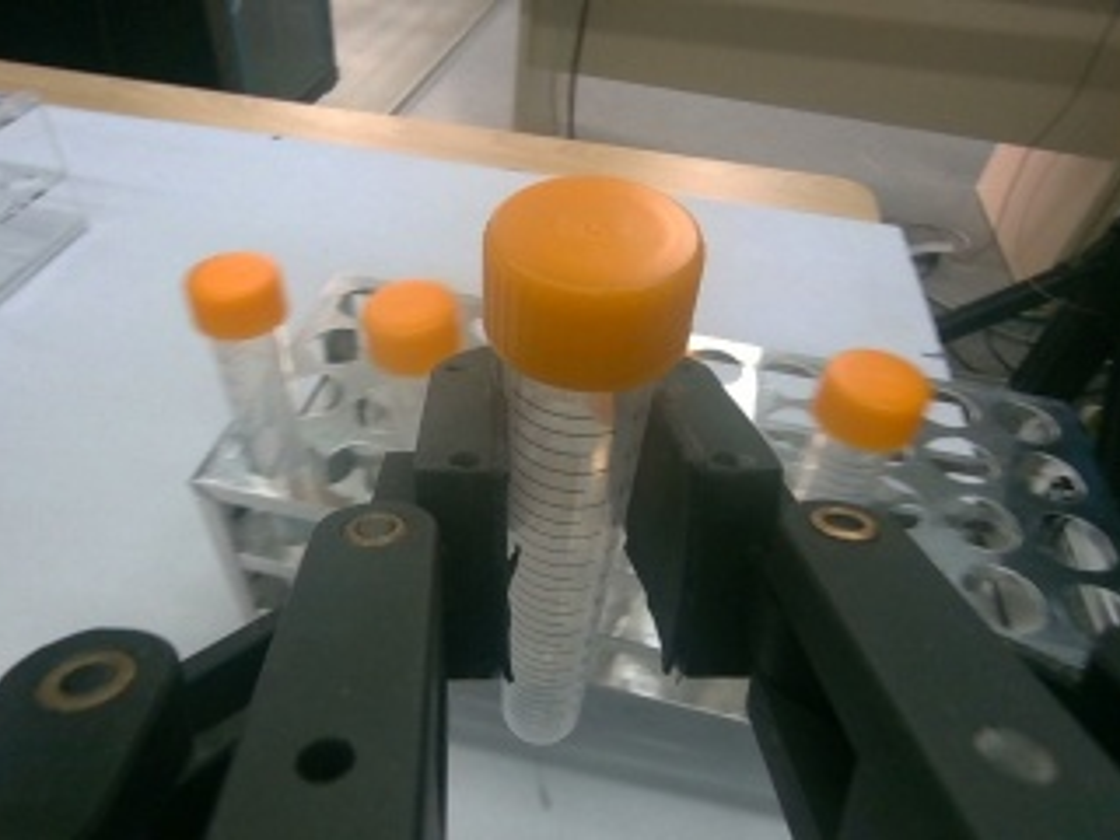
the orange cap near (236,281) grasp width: 2 centimetres
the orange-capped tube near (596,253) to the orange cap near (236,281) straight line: 12 centimetres
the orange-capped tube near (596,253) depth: 6 centimetres
